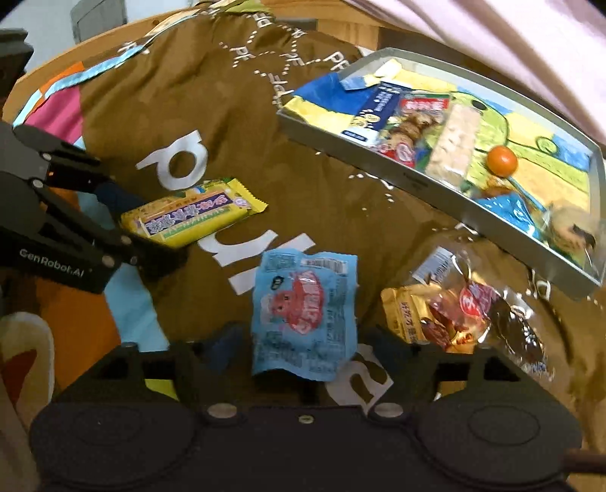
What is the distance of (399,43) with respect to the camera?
1.127 feet

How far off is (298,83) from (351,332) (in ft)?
1.05

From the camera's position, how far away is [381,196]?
0.24 meters

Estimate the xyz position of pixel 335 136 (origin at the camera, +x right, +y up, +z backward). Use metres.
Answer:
(0.027, 0.117, -0.245)

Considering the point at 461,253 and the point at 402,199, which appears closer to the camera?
the point at 461,253

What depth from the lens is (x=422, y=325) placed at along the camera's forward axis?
17.0 centimetres

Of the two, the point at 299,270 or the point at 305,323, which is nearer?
the point at 305,323

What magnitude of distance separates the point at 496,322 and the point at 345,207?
0.484 feet

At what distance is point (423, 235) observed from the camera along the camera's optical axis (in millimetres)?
208

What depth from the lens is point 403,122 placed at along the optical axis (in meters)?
0.26

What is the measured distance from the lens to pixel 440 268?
18.3 cm

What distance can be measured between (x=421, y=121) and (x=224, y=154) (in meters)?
0.20

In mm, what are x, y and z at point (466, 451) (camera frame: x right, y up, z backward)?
(30, -35, -38)

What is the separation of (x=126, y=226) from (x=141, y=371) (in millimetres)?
140

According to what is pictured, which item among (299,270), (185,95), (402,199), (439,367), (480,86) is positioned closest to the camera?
(439,367)

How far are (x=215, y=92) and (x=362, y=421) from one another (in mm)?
321

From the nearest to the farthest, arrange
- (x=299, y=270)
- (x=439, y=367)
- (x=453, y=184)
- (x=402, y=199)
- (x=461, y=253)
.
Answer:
(x=439, y=367), (x=299, y=270), (x=461, y=253), (x=453, y=184), (x=402, y=199)

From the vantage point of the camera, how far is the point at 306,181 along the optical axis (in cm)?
25.2

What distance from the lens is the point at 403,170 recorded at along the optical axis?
21.7 centimetres

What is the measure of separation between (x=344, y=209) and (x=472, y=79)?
301 millimetres

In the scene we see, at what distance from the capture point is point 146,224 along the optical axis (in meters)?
0.17

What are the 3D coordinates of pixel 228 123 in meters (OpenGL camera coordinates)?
(-0.079, 0.139, -0.253)

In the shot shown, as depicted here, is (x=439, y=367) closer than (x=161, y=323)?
Yes
